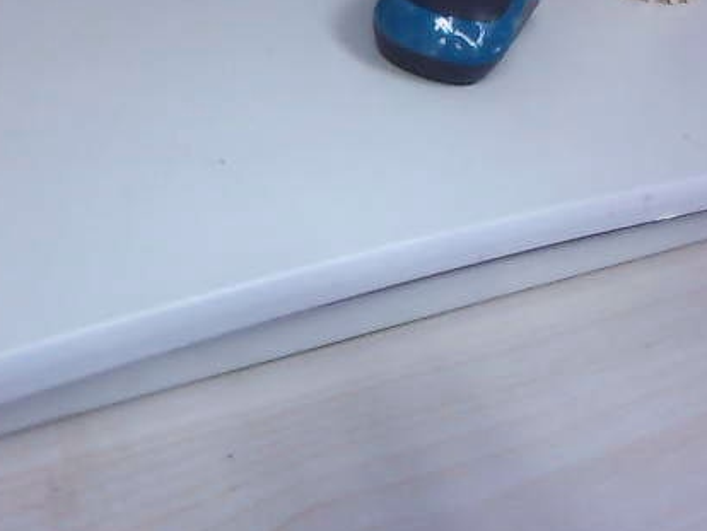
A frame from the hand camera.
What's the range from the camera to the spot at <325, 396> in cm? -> Approx. 25.7 cm
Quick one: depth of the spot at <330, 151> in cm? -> Approx. 25.9 cm
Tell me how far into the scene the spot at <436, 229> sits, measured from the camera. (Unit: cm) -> Approx. 24.0 cm
